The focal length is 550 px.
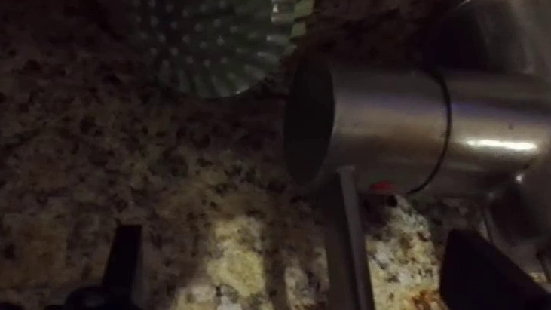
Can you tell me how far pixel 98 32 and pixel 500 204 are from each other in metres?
0.170

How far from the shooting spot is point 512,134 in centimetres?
19.8

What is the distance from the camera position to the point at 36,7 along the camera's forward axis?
0.703 feet

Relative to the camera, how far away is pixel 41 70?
227 mm

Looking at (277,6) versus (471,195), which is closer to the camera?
(277,6)

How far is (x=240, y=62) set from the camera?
190 mm

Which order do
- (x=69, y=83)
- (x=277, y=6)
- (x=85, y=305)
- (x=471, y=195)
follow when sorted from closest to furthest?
(x=85, y=305) → (x=277, y=6) → (x=471, y=195) → (x=69, y=83)

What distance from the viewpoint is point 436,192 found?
205mm

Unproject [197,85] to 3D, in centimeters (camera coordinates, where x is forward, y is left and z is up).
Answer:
(19.6, 2.8, 2.5)

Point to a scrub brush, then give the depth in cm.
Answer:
[209,19], 18.4 cm

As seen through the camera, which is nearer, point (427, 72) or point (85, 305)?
point (85, 305)

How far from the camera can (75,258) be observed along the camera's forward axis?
19.3 centimetres

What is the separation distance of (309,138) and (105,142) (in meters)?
0.085

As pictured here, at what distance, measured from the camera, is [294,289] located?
0.717 feet

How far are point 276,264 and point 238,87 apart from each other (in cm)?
7.3

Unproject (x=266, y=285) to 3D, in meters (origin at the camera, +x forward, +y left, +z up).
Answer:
(0.215, 0.004, -0.051)

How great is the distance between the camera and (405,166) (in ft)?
0.623

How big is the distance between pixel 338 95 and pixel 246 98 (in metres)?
0.083
